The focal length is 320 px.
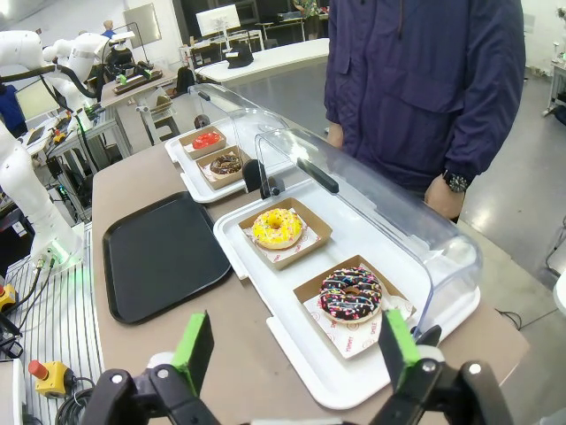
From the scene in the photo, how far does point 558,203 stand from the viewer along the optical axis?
5.049 ft

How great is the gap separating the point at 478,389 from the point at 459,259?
0.938 ft

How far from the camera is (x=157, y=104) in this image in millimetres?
2615

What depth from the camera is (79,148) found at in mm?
2205

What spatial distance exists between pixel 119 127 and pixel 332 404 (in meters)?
2.389

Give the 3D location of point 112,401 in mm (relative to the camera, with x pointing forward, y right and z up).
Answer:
(76, -52, -56)

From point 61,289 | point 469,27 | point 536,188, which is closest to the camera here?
point 469,27

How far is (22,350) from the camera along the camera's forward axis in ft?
2.092

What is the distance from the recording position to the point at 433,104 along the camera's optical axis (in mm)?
547

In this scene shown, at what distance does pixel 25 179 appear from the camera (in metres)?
0.663

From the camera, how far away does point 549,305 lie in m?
1.074

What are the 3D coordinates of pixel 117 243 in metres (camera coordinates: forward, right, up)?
(0.693, -0.398, -0.057)

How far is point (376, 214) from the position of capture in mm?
374

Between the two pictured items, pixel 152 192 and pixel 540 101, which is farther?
pixel 540 101

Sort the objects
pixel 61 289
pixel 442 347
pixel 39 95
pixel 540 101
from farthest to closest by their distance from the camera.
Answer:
pixel 540 101 > pixel 39 95 > pixel 61 289 > pixel 442 347

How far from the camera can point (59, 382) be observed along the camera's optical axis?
1.722 feet

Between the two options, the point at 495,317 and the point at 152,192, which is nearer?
the point at 495,317

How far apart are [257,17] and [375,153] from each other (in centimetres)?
474.8

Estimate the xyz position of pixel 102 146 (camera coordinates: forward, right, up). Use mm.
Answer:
(2331, -1516, 607)

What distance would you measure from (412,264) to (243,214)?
34.6 cm

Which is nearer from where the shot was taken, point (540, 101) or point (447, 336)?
point (447, 336)

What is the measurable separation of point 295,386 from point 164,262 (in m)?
0.370

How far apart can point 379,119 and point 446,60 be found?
20.5 cm
